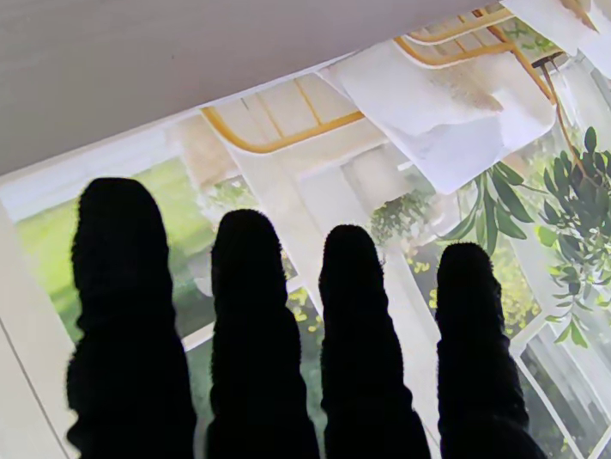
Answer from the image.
1. Which is farther out, the spot at (x=497, y=252) or the spot at (x=59, y=113)?
spot at (x=497, y=252)
2. In this picture, how far from the camera is the spot at (x=389, y=119) in m? Just the number.
0.584
3. I want to know how far the spot at (x=489, y=131) is from the spot at (x=606, y=230). [m] Just the number.
0.277
4. Can you tell me whether the spot at (x=606, y=230) or the spot at (x=5, y=166) is closer to the camera?
spot at (x=5, y=166)
